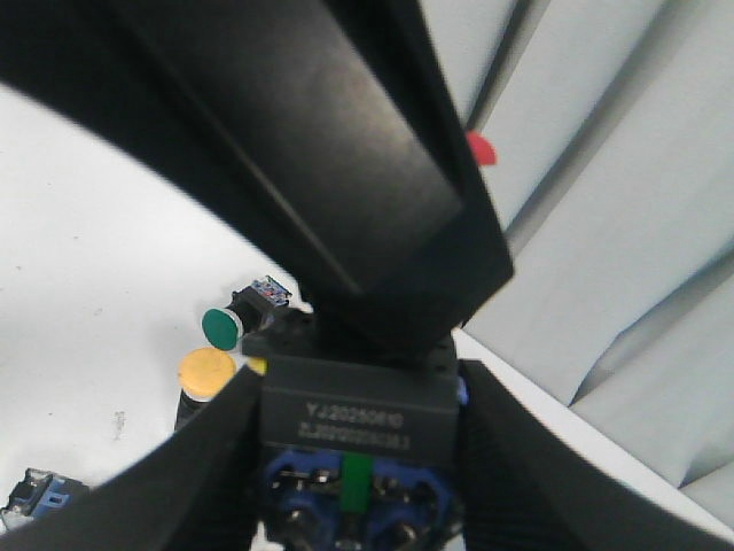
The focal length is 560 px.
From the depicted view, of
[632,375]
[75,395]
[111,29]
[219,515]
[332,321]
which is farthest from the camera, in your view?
[632,375]

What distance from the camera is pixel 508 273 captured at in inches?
3.55

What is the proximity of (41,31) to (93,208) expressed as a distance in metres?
0.541

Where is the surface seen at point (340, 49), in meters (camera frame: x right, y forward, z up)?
(-0.003, 0.062, 0.023)

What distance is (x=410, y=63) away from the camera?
65mm

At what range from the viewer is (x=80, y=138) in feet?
1.988

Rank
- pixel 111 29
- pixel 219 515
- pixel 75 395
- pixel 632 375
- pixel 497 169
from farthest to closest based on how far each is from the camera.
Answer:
pixel 632 375, pixel 497 169, pixel 75 395, pixel 219 515, pixel 111 29

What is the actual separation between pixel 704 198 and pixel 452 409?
1.205 feet

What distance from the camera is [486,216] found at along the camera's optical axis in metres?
0.080

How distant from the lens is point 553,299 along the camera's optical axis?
1.628 ft

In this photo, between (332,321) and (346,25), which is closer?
(346,25)

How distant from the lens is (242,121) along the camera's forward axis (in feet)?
0.200

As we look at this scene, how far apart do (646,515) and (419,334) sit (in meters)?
0.038

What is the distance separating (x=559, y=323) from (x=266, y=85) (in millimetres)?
488

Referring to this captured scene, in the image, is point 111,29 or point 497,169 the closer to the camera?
point 111,29

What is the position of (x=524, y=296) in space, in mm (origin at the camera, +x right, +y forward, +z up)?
(147, 515, -31)

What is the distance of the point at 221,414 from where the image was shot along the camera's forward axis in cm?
9.5

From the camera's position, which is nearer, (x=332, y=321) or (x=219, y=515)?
(x=219, y=515)

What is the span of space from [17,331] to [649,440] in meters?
0.541

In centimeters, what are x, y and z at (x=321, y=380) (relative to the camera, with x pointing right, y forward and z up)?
(-0.7, 9.7, -2.0)

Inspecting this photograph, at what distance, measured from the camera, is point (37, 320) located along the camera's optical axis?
0.445m

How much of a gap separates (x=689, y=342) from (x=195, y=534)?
466 mm

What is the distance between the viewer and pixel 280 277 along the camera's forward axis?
0.567 m
